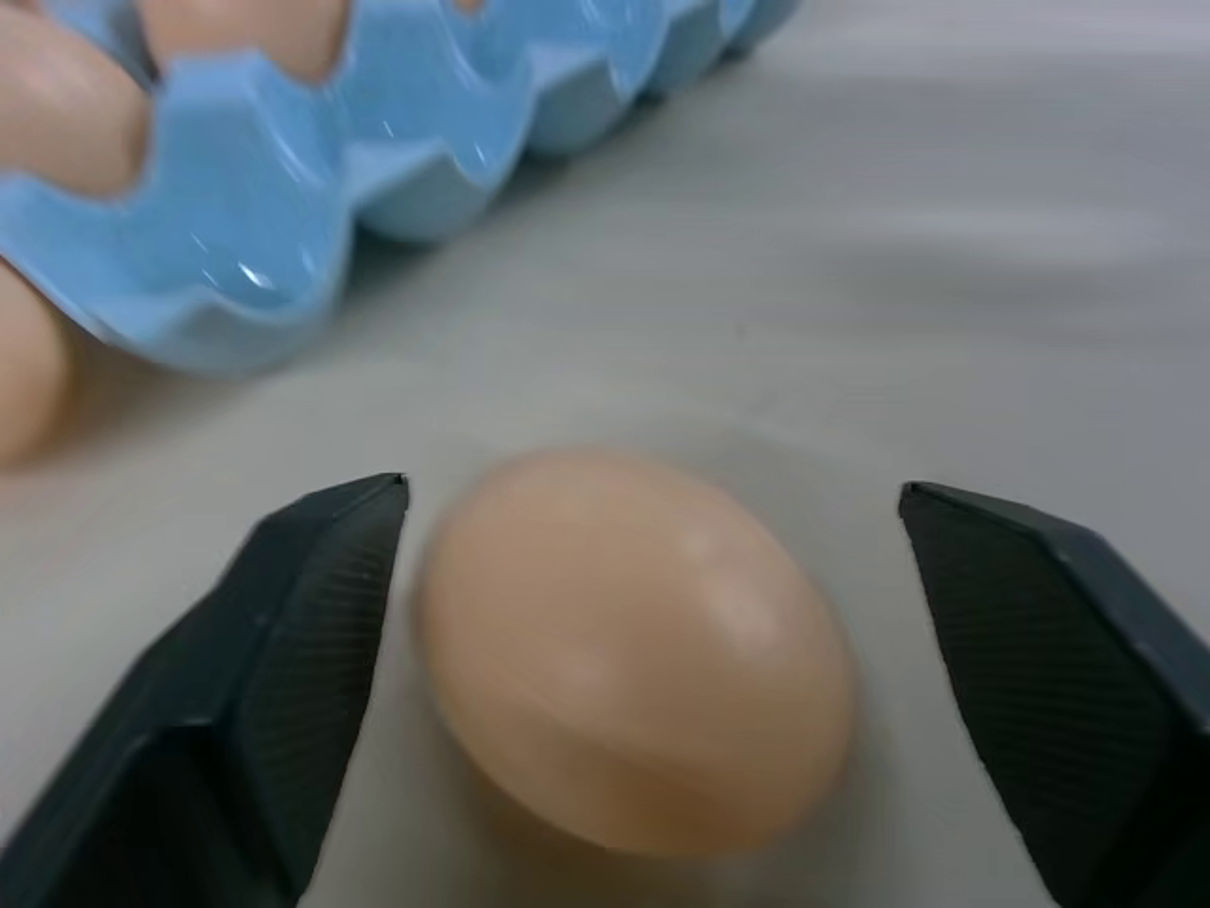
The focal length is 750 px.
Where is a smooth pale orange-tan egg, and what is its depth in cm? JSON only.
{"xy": [639, 670], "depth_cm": 7.7}
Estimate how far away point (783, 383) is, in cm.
14.2
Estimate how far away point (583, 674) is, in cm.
7.8
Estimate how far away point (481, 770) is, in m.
0.086
